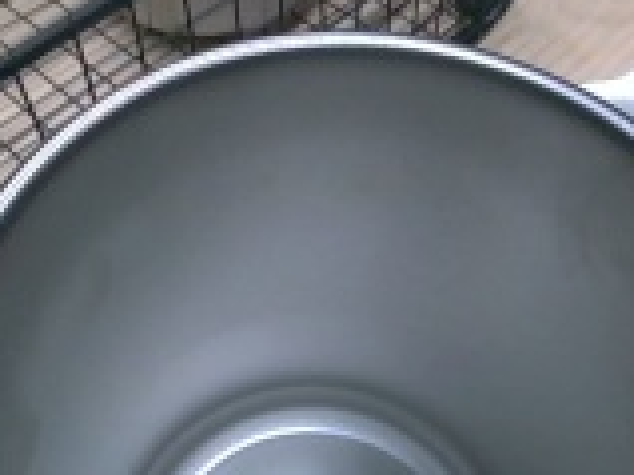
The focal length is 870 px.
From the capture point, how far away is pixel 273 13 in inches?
11.11

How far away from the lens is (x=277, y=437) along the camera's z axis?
0.117 meters

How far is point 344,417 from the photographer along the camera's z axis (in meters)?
0.119

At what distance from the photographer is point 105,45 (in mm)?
293

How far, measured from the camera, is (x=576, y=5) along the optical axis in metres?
0.310

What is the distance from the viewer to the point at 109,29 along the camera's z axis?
0.974ft

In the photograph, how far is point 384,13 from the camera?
30.2 centimetres

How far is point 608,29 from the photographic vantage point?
30.3cm
